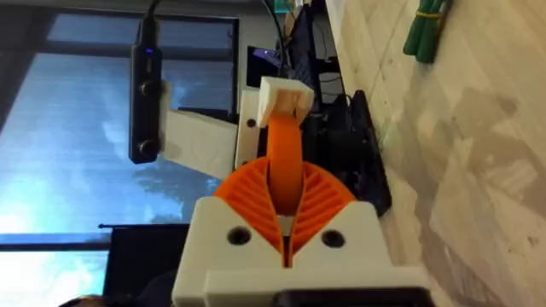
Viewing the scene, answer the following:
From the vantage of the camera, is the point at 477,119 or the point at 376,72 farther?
the point at 376,72

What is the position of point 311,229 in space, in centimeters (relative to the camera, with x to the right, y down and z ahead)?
(1.7, 3.8, 14.8)

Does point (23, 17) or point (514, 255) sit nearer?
point (514, 255)

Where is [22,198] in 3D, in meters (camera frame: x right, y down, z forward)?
(-1.438, 0.279, 1.762)

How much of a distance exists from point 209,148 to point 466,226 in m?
0.238

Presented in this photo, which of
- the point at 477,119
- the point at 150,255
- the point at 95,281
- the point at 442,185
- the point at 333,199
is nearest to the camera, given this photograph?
the point at 333,199

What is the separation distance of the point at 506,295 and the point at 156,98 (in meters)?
0.332

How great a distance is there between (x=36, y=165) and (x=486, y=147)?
2268 mm

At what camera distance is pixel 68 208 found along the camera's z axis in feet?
5.816

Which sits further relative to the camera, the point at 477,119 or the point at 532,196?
the point at 477,119

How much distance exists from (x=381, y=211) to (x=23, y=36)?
9.251ft

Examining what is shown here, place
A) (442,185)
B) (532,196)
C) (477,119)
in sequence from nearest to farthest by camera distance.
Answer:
(532,196), (477,119), (442,185)

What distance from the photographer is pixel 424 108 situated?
330mm

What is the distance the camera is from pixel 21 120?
6.438 ft

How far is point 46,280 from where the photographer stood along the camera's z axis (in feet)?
5.211

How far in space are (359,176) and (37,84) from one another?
242.8cm

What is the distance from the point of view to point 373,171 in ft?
1.379

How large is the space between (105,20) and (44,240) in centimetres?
165.9

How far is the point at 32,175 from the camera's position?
1.825 meters

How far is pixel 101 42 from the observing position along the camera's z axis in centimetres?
231.6

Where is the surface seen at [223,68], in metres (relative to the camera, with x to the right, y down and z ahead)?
(-0.417, -0.627, 2.427)

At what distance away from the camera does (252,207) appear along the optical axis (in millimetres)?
156

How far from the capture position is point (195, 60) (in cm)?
242.7
